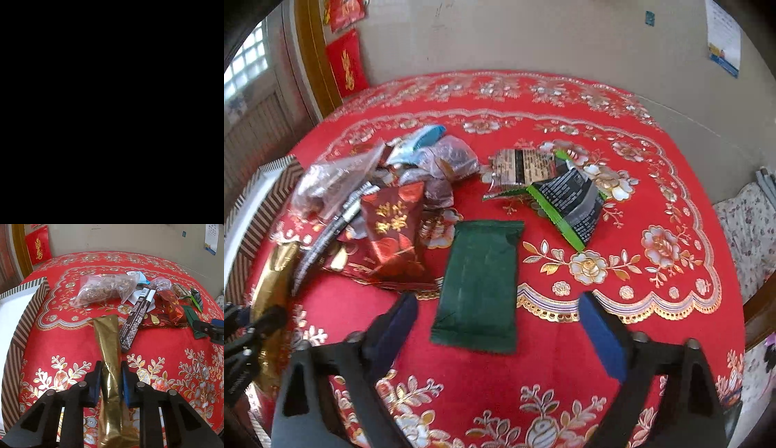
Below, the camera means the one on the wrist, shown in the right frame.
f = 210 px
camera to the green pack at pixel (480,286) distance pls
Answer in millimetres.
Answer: 130mm
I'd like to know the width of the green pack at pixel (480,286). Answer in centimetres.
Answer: 4.8cm
